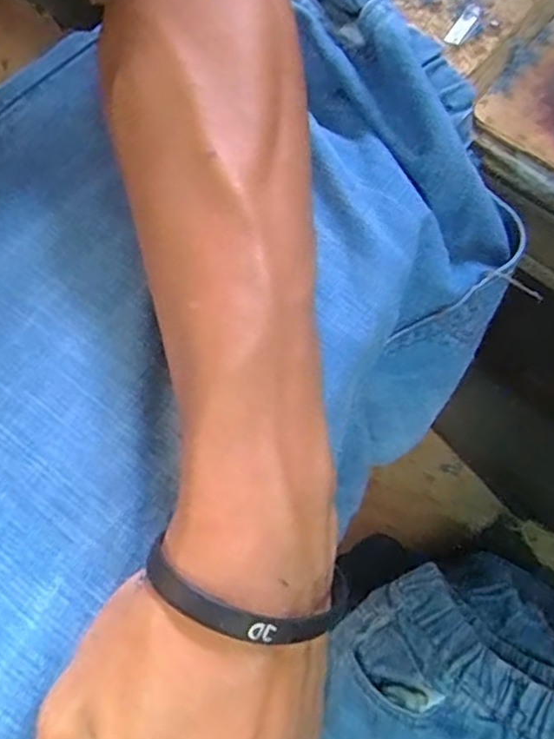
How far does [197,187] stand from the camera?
0.22m

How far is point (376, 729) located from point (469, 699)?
0.07 metres

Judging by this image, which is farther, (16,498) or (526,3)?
(526,3)

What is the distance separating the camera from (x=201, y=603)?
196 millimetres

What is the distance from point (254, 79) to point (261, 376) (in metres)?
0.11

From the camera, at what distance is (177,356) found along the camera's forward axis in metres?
0.22

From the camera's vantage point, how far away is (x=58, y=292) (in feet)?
0.88

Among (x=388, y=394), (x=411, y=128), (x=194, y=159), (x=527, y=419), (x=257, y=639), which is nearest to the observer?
(x=257, y=639)

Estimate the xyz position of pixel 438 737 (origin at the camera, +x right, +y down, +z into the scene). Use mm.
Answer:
(123, 273, 522)

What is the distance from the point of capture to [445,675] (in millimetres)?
523

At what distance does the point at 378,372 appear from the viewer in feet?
1.04

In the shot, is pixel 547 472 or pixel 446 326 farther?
pixel 547 472

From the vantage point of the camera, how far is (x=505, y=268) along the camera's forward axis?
0.964ft

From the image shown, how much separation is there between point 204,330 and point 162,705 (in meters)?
0.10

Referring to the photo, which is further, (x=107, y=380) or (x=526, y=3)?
(x=526, y=3)

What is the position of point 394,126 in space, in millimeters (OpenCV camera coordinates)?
(52, -109, 281)

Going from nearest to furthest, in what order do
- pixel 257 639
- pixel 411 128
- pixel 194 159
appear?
pixel 257 639, pixel 194 159, pixel 411 128

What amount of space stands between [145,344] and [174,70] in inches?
3.98

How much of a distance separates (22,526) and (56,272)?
0.315 ft

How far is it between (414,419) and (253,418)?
16.3cm

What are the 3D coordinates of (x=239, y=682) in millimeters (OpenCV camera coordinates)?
(-10, 86, 199)

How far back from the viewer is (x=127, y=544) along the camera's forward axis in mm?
241

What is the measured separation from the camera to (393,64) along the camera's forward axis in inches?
10.72
